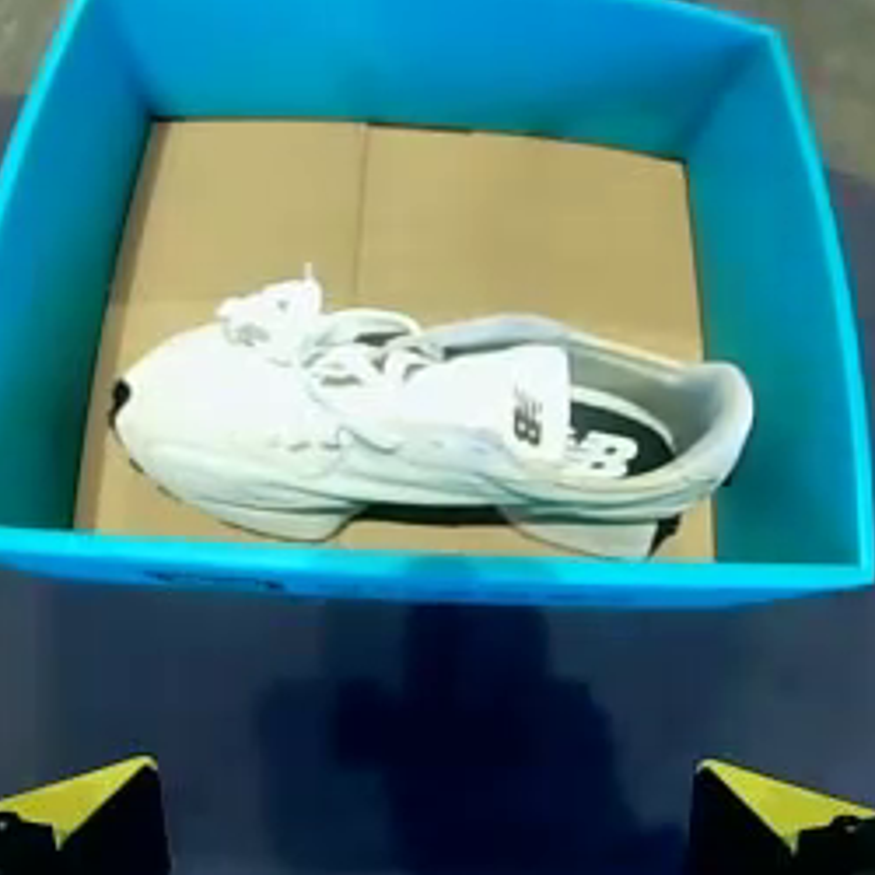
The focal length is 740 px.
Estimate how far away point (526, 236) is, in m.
0.42
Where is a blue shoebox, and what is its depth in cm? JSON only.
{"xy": [376, 40], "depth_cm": 34.7}
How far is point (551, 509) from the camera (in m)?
0.32
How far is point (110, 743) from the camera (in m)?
0.35
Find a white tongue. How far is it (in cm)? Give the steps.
Pixel: (509, 390)
Edges: (422, 372), (568, 408)
Size in pixels = sqrt((568 - 422)^2 + (408 - 372)^2) = 150 px
Real size ≈ 6.1 cm
Distance from the camera = focal length * real size / size in pixels = 740 * 6.1 / 150 = 30.1 cm
